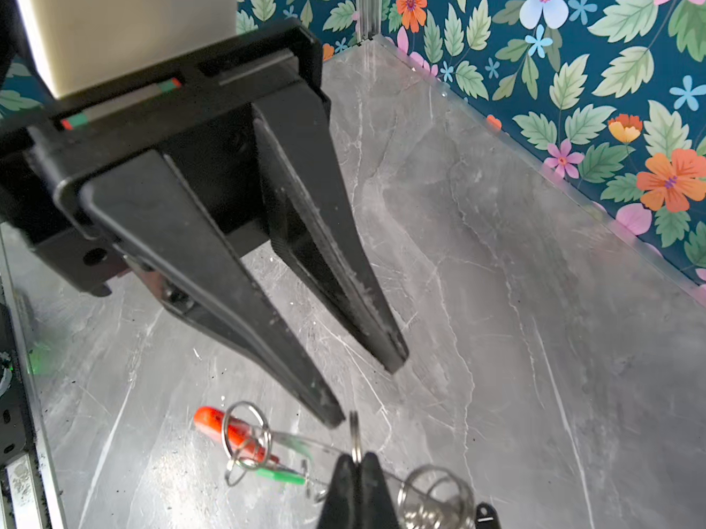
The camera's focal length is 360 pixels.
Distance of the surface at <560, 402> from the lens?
~39.1 cm
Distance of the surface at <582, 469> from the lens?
~35.9 cm
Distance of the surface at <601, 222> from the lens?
~50.6 cm
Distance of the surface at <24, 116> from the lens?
~9.0 cm
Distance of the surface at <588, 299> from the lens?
~44.5 cm
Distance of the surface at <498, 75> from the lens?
~57.1 cm
